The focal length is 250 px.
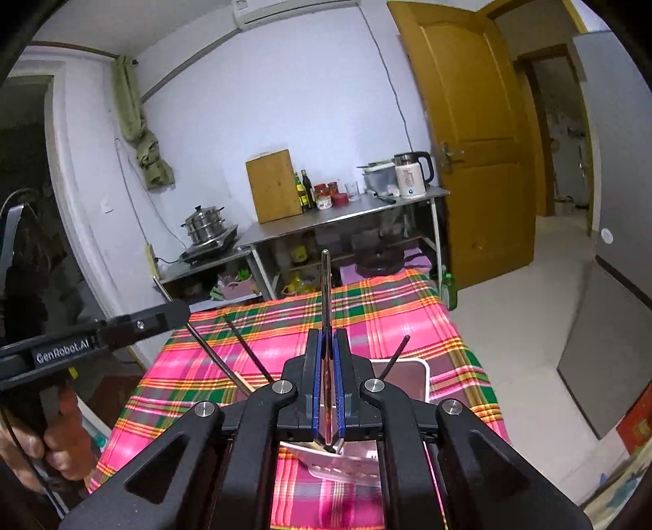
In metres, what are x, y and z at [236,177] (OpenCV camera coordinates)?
(-0.589, -0.655, 1.555)

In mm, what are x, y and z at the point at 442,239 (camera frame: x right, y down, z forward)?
(749, -216, 1455)

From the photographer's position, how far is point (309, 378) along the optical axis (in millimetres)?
86

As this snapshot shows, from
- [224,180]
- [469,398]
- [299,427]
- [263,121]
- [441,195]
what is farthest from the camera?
[224,180]

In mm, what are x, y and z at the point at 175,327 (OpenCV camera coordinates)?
(-96, 35, 141)

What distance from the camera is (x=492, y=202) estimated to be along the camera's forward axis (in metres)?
1.28

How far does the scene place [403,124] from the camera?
4.610 ft

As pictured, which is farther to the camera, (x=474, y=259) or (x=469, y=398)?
(x=474, y=259)

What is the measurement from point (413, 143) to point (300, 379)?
1.76m

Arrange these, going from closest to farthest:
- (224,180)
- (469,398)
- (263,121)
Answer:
(469,398)
(263,121)
(224,180)

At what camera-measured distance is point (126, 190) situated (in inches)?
45.45

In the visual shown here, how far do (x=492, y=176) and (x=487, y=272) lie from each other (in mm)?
666

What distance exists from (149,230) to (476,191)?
2.08 m

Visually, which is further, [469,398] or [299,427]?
[469,398]

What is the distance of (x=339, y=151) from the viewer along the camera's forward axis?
1489 millimetres

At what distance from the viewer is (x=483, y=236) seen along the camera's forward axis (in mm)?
1373

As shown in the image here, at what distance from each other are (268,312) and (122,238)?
1.18 metres

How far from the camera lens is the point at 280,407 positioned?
72mm

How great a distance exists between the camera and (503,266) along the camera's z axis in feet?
4.85

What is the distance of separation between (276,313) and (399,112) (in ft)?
4.97

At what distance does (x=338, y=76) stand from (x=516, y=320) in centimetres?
187.7

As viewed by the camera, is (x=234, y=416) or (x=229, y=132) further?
(x=229, y=132)

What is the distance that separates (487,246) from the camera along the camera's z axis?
4.610 feet
